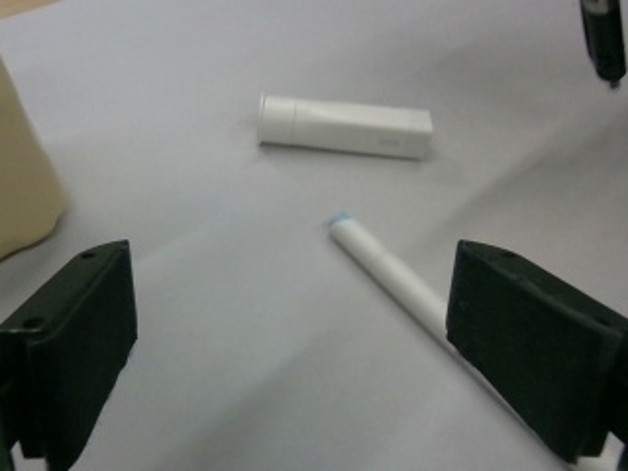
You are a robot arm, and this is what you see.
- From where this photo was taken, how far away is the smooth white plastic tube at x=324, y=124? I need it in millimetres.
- The smooth white plastic tube at x=324, y=124 sits 218 mm from the camera.
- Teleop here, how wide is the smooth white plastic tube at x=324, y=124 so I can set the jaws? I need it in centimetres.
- For the smooth white plastic tube at x=324, y=124, the width is 2.3 cm.
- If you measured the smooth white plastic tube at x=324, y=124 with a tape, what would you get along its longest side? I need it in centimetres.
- End to end, the smooth white plastic tube at x=324, y=124 spans about 8.7 cm.
